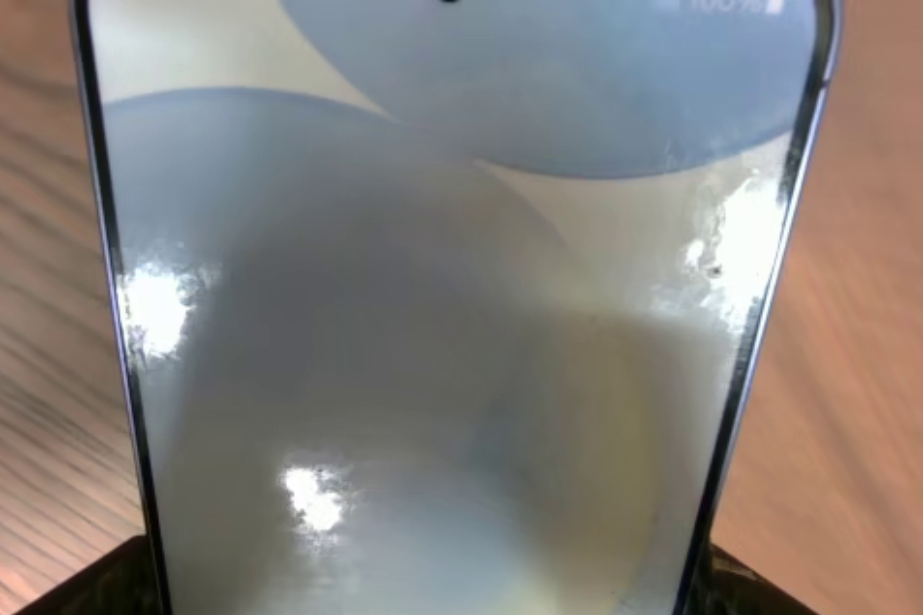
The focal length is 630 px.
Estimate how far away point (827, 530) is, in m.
0.198
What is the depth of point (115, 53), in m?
0.064
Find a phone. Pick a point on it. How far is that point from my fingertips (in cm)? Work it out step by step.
Where the fingertips would meet: at (427, 571), depth: about 9.5 cm
Phone: at (446, 196), depth: about 6.7 cm
Forward = object depth - fingertip depth = 6.7 - 9.5 = -2.8 cm
Right of the fingertips: about 0.2 cm
Down from the fingertips: about -5.0 cm
Distance = sqrt(forward^2 + right^2 + down^2) = sqrt((-2.8)^2 + 0.2^2 + (-5.0)^2) = 5.7 cm
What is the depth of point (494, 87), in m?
0.063
